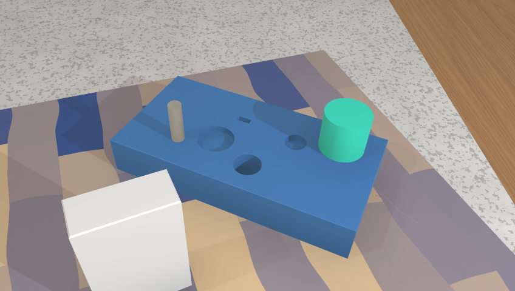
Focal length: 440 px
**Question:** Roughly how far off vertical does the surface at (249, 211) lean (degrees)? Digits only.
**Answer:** 0

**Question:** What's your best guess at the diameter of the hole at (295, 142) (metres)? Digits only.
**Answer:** 0.017

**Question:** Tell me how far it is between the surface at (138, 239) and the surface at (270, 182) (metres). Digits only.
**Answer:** 0.110

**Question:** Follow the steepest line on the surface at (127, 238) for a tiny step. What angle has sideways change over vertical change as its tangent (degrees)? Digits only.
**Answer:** 0

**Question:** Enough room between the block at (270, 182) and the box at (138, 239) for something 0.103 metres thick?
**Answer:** No

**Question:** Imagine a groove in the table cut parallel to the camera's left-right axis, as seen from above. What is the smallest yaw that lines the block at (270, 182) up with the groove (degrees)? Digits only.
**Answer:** 24

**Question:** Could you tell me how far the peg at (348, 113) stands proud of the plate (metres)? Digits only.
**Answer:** 0.033

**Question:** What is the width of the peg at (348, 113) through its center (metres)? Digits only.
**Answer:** 0.036

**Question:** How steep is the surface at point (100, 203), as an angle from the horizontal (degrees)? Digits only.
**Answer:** 0

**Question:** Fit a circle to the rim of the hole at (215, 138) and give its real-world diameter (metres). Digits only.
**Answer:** 0.029

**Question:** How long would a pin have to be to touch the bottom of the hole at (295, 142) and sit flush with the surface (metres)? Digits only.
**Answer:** 0.006

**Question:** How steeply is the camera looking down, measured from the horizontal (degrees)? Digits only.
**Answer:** 43

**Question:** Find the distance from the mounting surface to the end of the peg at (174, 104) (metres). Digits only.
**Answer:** 0.033

